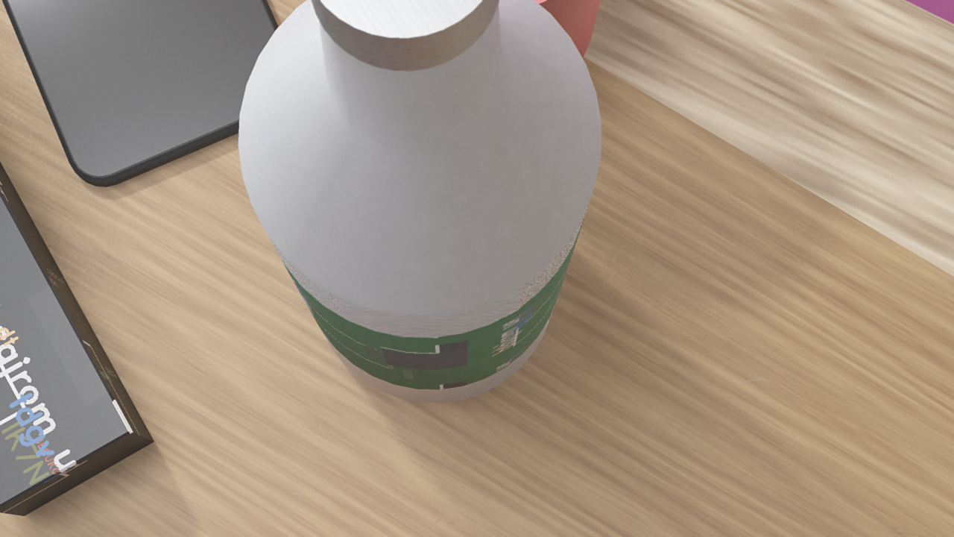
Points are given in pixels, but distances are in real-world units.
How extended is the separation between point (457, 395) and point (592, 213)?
74 mm

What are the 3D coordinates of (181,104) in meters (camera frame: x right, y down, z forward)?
(-0.092, -0.051, 0.554)

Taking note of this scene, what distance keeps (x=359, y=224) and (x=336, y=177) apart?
1.2cm

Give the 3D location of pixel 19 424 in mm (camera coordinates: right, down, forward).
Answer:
(-131, 45, 507)

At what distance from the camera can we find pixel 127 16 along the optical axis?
0.559 m

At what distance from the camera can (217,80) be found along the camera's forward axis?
0.556m

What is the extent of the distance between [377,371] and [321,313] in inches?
2.60

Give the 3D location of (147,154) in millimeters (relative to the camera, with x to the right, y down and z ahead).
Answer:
(-103, -36, 551)

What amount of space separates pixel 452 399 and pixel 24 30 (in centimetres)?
17.8

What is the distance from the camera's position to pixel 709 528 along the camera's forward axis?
0.541 metres

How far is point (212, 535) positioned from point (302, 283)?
171mm

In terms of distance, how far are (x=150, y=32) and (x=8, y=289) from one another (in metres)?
0.097

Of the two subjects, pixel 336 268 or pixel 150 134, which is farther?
pixel 150 134

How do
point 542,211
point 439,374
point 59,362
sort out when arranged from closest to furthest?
point 542,211 → point 439,374 → point 59,362

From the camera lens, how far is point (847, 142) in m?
0.562

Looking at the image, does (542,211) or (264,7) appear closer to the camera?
(542,211)

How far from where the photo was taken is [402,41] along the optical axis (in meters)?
0.256

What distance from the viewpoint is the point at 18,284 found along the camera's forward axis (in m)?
0.514

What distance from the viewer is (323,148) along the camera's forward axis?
0.329 m

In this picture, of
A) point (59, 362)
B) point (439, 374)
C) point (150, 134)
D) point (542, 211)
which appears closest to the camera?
point (542, 211)

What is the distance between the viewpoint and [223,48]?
55.7 centimetres

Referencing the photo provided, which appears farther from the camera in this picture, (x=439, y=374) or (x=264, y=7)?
(x=264, y=7)

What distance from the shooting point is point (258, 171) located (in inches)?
14.14
